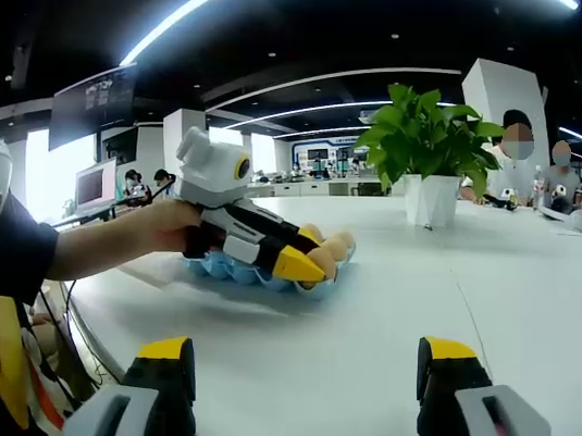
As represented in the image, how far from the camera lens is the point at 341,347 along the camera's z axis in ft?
0.537

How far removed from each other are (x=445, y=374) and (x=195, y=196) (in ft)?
0.789

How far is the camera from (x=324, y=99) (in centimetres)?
453.0

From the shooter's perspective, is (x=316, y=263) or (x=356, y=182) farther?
(x=356, y=182)

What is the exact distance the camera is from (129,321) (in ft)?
0.664

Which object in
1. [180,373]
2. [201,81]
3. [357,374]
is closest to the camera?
[180,373]

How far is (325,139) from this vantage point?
18.172 feet

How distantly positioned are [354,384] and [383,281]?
0.167 m

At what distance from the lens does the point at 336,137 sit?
5466 mm

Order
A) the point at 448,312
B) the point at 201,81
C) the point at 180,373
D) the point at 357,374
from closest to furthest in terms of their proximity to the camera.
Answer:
the point at 180,373
the point at 357,374
the point at 448,312
the point at 201,81

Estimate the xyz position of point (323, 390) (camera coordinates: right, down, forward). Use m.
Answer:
(0.020, 0.117, 0.121)

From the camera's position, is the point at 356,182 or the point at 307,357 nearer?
the point at 307,357

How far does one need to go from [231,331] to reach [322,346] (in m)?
0.089

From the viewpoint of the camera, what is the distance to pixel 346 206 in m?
0.864

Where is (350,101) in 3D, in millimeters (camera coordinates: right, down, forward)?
(1307, -2670, 4589)

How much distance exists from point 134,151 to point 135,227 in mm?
2230

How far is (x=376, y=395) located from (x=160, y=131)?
5.818 m

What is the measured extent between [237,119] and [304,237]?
5.847 metres

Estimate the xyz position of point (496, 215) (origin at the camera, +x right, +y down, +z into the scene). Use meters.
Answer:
(0.702, -0.023, 0.549)

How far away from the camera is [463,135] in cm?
38.7

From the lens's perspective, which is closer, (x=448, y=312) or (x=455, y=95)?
(x=448, y=312)

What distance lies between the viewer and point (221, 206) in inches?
9.43

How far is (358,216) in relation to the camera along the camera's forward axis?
2.165 feet
